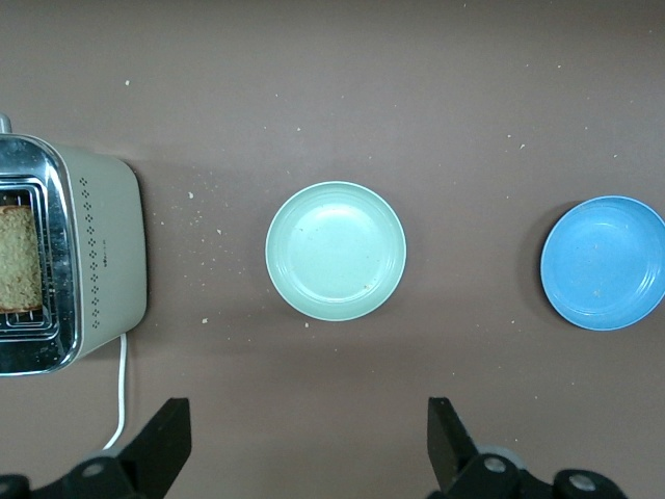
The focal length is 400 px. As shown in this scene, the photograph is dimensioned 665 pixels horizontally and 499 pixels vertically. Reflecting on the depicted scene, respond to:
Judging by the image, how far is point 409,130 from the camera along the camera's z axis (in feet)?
1.88

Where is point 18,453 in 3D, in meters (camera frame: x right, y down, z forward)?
(-0.483, 0.304, 0.609)

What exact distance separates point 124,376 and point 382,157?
503mm

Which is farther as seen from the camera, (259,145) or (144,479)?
(259,145)

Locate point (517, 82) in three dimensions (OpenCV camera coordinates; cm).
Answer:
(26.0, -24.5, 57.0)

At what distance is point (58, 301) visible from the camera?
410 mm

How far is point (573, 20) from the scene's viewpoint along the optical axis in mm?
563

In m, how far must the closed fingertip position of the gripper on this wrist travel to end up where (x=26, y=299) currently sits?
0.39

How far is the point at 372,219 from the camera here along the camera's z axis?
57.6 cm

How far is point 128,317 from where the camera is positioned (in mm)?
526

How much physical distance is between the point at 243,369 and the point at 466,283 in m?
0.36

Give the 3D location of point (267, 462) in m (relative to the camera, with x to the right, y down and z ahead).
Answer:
(-0.106, 0.322, 0.620)

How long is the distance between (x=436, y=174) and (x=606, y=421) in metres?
0.47

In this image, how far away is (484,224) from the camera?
0.59 m

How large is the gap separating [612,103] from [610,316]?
0.31 m

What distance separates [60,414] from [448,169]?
0.69 m

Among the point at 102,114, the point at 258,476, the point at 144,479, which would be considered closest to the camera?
the point at 144,479

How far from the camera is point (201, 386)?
60.6cm

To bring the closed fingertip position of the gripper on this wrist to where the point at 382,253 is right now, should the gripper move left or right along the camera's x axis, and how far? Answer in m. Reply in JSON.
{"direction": "right", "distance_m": 0.078}

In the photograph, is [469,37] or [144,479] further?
[469,37]

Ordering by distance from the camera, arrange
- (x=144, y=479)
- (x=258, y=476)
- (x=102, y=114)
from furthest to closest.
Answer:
(x=258, y=476)
(x=102, y=114)
(x=144, y=479)

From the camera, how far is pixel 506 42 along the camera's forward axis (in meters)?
0.56

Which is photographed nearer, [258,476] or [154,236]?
[154,236]

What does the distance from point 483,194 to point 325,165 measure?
0.23 meters

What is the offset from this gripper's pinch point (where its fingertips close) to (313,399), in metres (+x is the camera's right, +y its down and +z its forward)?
(-0.024, 0.159, 0.447)

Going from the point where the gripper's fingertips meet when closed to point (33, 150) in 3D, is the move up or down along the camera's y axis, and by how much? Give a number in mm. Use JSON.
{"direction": "up", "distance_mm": 164}

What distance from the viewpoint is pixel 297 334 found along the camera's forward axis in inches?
23.65
